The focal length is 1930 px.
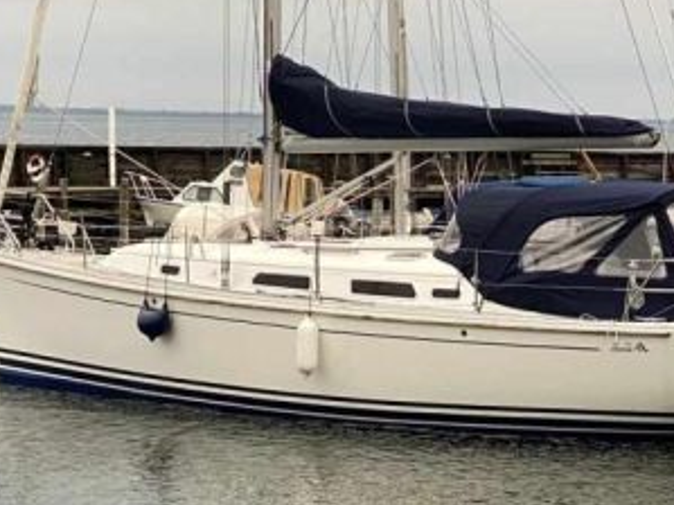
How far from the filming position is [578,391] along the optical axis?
23.7 meters

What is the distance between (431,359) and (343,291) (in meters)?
1.53

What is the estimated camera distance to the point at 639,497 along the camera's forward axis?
2141 cm

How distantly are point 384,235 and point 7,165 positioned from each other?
577 centimetres

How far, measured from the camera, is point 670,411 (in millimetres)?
23630

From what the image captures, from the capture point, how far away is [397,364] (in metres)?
24.6

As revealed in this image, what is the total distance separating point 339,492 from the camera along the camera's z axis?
21968mm

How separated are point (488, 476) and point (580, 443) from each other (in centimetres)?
213

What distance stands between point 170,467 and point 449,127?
20.3ft

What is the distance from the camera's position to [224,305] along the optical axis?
25728mm

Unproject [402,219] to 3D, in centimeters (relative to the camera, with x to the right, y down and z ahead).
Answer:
(95, -47, 2801)

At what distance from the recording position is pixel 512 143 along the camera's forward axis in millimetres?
26030

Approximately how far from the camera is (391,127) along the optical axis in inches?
1040

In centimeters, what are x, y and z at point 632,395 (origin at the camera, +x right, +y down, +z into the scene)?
(362, 176, 2359)

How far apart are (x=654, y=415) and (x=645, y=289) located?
167 cm

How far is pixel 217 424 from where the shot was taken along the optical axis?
2587 centimetres

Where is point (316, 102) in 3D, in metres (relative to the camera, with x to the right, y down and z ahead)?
(-0.28, -2.07, 26.73)

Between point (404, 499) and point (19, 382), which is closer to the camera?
point (404, 499)

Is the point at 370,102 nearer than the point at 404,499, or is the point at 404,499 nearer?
the point at 404,499

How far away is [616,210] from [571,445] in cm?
299
